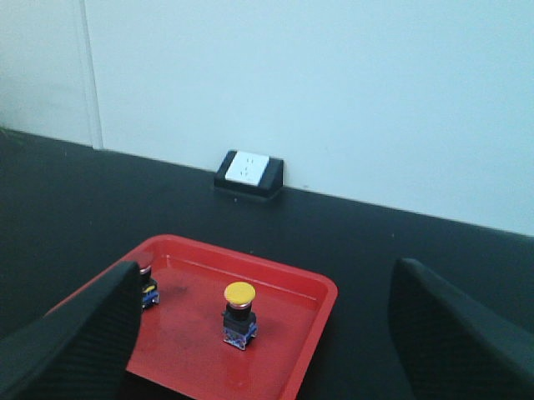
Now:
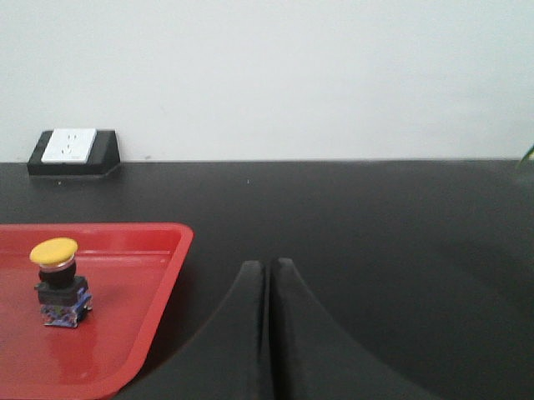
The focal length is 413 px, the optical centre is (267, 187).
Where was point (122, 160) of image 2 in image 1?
[284, 185]
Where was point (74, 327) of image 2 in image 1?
[243, 349]
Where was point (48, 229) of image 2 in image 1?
[230, 256]
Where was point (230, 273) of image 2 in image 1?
[363, 336]
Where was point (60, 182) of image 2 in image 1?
[236, 199]
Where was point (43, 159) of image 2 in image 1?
[226, 176]
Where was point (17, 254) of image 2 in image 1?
[207, 268]
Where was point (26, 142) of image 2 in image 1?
[215, 156]
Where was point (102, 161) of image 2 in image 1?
[269, 187]
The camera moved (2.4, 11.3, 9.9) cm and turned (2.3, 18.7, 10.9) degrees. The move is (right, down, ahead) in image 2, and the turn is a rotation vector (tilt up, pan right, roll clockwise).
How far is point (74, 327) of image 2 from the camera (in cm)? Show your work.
In image 1: (243, 349)
Lens distortion: small
Without the rotation = (243, 349) rotated by (-2.3, -18.7, -10.9) degrees = (136, 395)
Shift in y = 395 - 327 = 68 px
Pixels from centre = 395 - 187 = 208 px
Depth = (focal length · move down - pixels from centre · move ahead) / shift = (413 · 11.3 - 208 · 9.9) / 68 = (4666.9 - 2059.2) / 68 = 2607.7 / 68 = 38.3 cm
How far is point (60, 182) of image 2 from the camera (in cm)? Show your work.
In image 1: (236, 199)
Lens distortion: small
Without the rotation = (236, 199) rotated by (-2.3, -18.7, -10.9) degrees = (97, 237)
Shift in y = 237 - 182 = 55 px
Pixels from centre = 237 - 187 = 50 px
Depth = (focal length · move down - pixels from centre · move ahead) / shift = (413 · 11.3 - 50 · 9.9) / 55 = (4666.9 - 495) / 55 = 4171.9 / 55 = 75.9 cm
